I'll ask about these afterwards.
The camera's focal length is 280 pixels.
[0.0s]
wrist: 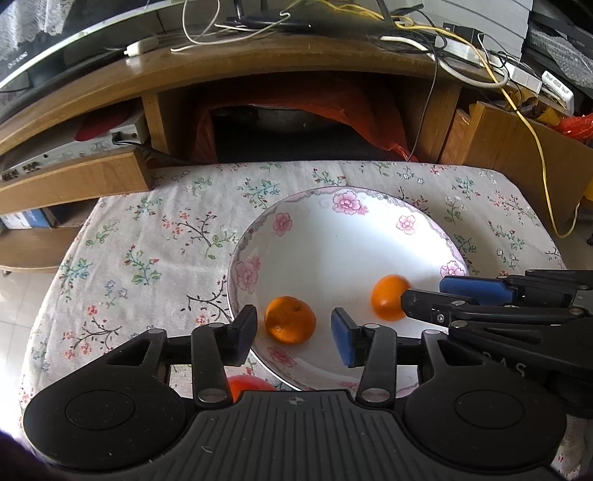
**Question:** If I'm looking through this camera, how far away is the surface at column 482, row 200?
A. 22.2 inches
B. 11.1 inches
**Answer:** B.

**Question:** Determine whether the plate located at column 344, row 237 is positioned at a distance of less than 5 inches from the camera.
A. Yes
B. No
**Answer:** B.

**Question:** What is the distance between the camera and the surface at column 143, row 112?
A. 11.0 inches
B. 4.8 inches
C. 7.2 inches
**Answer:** A.

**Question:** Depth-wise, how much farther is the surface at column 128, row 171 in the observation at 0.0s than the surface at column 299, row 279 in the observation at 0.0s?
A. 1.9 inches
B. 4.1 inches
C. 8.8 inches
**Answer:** A.

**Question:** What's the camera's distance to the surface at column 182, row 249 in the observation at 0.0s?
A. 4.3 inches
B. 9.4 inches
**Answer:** B.

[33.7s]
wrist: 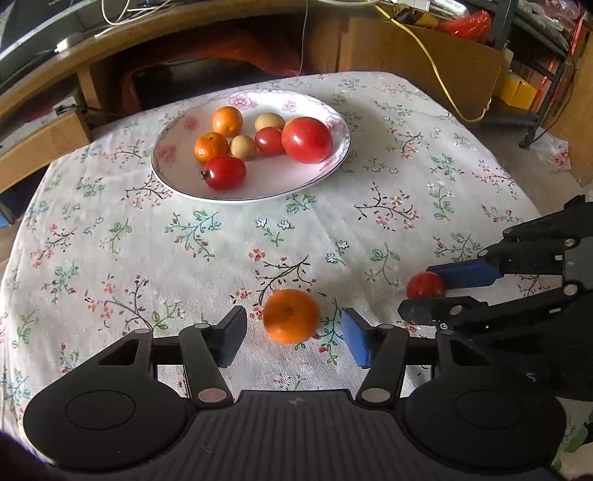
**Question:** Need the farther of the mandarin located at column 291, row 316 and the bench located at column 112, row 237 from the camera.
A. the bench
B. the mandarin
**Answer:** A.

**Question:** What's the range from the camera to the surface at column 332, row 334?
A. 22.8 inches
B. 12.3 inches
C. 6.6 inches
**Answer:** C.

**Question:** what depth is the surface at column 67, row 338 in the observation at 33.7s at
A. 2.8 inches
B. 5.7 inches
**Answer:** B.

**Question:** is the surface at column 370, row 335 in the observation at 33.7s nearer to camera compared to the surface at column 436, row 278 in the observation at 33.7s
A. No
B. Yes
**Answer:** B.

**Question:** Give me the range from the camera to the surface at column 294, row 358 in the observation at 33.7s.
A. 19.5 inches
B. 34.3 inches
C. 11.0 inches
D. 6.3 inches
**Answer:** D.

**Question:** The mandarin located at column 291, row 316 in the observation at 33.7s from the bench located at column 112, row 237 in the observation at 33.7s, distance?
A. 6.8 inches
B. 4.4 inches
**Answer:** A.

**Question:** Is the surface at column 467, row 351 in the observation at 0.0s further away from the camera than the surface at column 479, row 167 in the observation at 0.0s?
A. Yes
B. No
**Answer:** B.

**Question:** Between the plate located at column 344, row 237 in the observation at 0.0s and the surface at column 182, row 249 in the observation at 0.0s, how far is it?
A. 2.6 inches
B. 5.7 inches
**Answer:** B.

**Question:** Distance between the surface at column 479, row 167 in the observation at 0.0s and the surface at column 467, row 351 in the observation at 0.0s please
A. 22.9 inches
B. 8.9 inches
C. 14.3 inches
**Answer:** C.

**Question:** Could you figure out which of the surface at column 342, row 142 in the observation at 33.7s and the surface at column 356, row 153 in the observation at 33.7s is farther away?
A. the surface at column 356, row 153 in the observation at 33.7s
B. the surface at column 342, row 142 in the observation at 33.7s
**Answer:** A.

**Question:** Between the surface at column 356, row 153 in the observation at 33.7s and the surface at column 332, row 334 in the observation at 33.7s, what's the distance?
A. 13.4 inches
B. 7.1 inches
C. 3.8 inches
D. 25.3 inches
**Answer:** B.

